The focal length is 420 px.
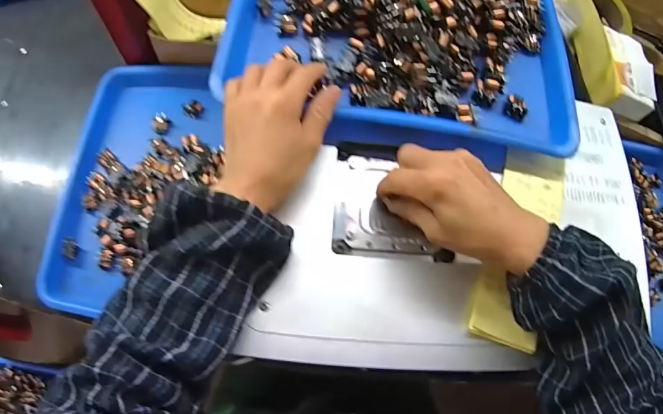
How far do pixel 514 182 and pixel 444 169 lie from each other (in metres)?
0.114

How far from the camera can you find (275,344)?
283 mm

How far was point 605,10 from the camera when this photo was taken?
0.561 metres

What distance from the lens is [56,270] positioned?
0.404 metres

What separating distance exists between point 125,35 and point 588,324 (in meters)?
0.590

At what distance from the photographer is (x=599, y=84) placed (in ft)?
1.607

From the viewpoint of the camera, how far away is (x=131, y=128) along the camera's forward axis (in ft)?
1.602

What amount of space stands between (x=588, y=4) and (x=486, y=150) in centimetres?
41.5

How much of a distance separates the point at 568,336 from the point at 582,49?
49.7 cm

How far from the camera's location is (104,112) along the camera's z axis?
0.492 metres

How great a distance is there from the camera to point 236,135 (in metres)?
0.293

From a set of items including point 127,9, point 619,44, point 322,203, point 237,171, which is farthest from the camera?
point 619,44

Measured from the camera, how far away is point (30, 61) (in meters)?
0.558

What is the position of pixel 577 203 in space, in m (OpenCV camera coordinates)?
(0.224, -0.002, 0.337)

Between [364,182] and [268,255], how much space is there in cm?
10.2

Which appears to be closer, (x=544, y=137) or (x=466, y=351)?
(x=466, y=351)

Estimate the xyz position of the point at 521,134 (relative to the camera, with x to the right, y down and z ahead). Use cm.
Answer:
(17.1, -6.3, 34.7)

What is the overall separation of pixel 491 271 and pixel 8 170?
0.615 metres

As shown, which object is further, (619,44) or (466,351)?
(619,44)

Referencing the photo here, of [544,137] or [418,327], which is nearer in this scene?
[418,327]

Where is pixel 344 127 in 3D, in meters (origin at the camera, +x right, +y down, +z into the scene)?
(0.011, -0.065, 0.345)

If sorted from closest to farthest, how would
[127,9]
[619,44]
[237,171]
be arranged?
[237,171] → [127,9] → [619,44]

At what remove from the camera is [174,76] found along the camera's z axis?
51.5 centimetres
